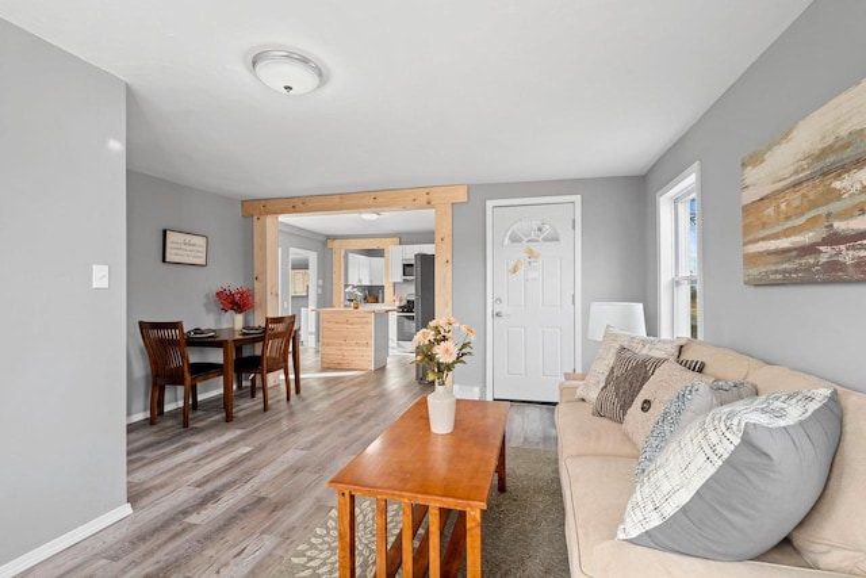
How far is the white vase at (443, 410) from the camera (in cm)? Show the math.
Endpoints: (441, 385), (441, 434)
True size ≈ 22.9 cm
Apparent size = 434 − 385 = 49 px
Focal length ≈ 400 px
Depth = focal length × true size / apparent size = 400 × 22.9 / 49 = 186.9 cm
